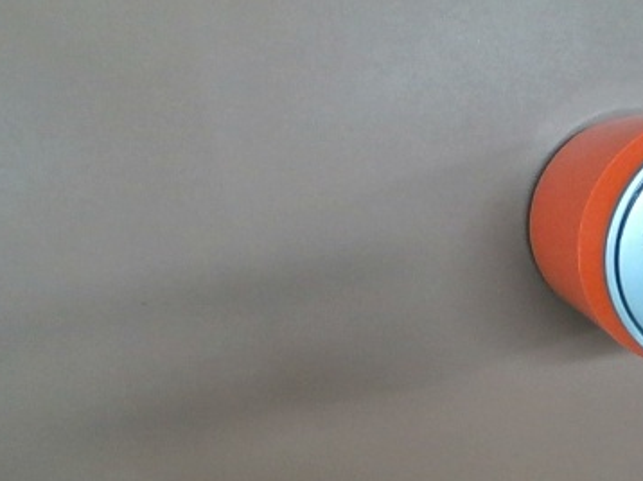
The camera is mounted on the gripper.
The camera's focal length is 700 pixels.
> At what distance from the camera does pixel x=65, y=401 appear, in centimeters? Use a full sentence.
The camera is separated from pixel x=65, y=401 by 69.0 cm.
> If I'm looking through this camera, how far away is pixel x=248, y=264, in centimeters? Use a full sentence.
Looking through the camera, pixel x=248, y=264 is about 65.0 cm away.
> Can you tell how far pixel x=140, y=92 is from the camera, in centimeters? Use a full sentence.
From the viewpoint of this photo, pixel x=140, y=92 is 63.8 cm away.
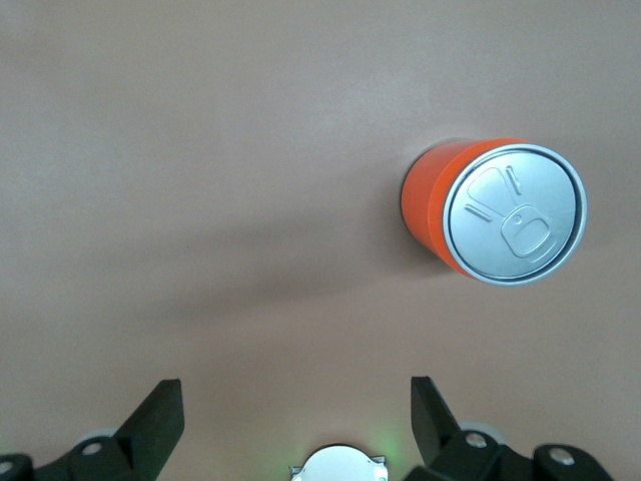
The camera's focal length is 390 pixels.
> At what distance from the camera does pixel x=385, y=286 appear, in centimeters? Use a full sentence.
The camera is separated from pixel x=385, y=286 by 66.7 cm.
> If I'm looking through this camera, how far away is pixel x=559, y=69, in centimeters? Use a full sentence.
Looking through the camera, pixel x=559, y=69 is about 58.4 cm away.
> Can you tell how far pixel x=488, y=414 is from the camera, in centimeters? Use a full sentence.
From the viewpoint of this photo, pixel x=488, y=414 is 72.2 cm away.
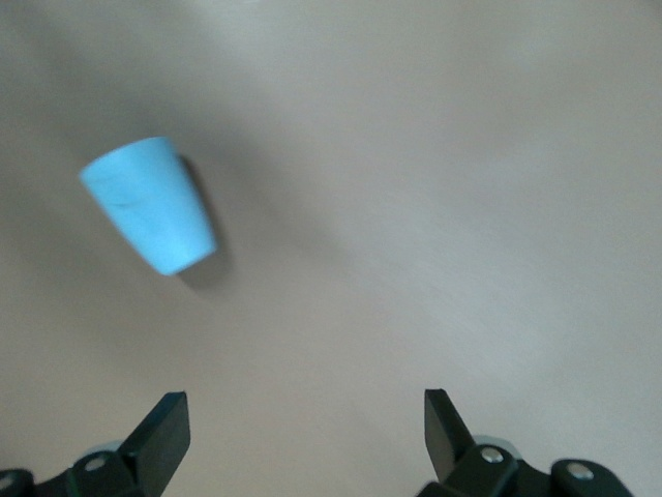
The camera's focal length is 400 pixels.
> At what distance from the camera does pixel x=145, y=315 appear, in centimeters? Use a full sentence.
The camera is separated from pixel x=145, y=315 by 39.7 cm.
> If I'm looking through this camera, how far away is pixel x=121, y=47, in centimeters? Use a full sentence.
Looking through the camera, pixel x=121, y=47 is about 36.1 cm away.
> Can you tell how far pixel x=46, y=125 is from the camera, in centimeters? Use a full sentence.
From the viewpoint of this photo, pixel x=46, y=125 is 37.3 cm away.
